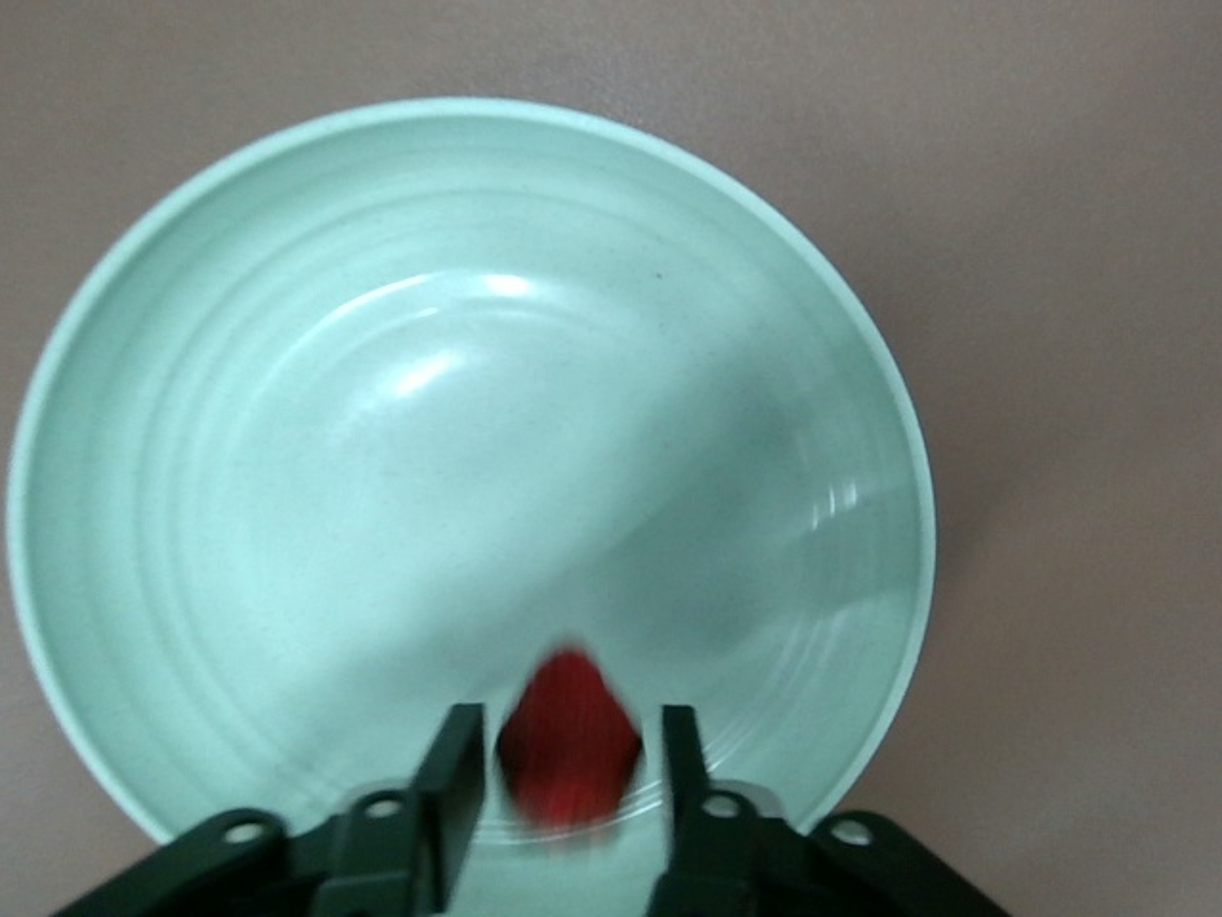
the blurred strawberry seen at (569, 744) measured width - 28 millimetres
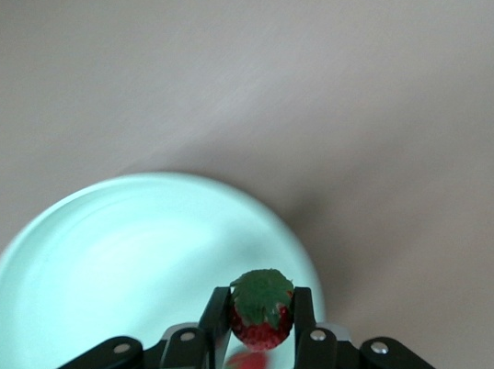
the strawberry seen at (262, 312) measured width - 25 millimetres
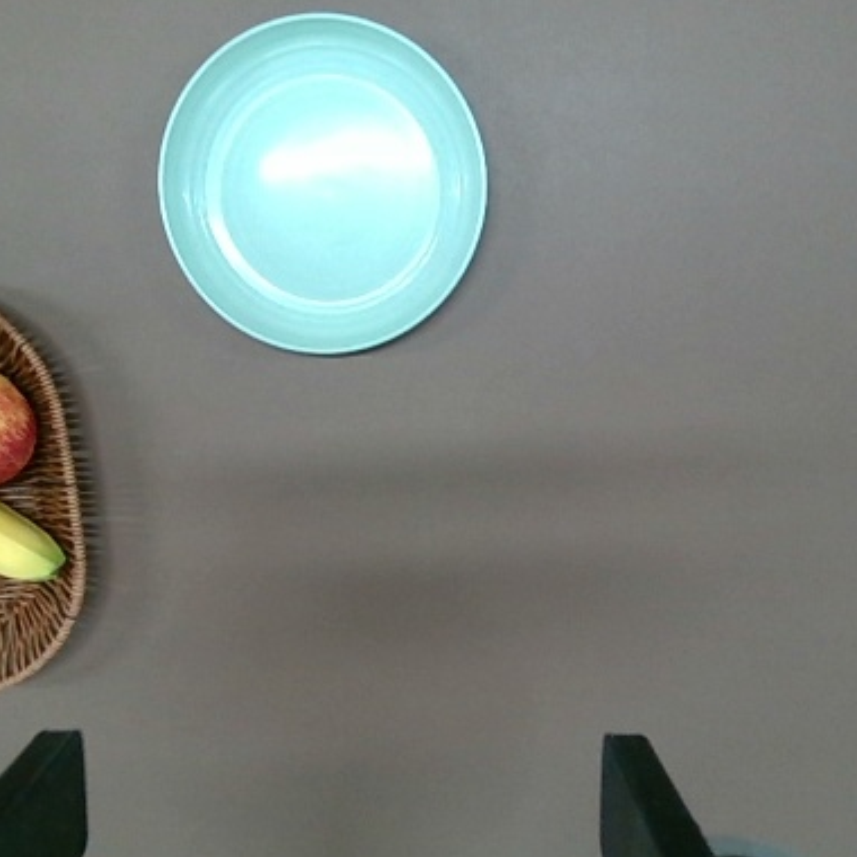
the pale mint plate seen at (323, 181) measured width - 198 millimetres
